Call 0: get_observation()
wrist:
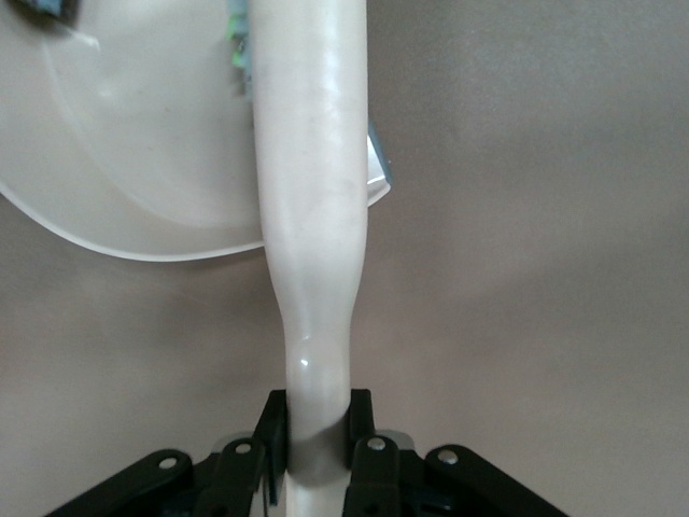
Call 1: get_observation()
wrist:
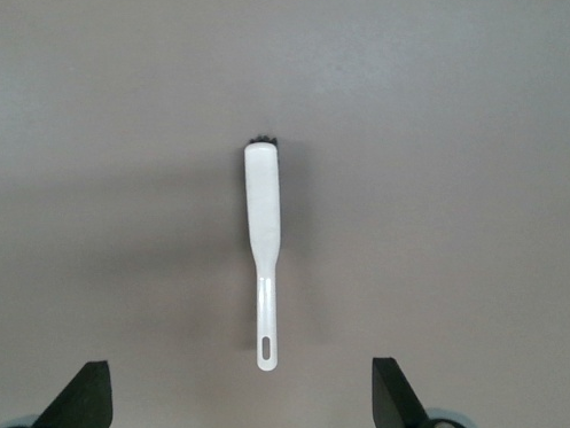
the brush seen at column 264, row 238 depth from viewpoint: 0.559 metres
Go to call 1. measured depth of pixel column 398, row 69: 0.538 metres
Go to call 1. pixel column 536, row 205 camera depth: 0.577 metres
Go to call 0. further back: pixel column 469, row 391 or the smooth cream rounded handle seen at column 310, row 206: Pixel column 469, row 391
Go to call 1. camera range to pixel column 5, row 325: 0.627 metres
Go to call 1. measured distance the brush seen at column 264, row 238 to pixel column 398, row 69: 0.264 metres
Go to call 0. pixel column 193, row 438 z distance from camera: 0.258 metres
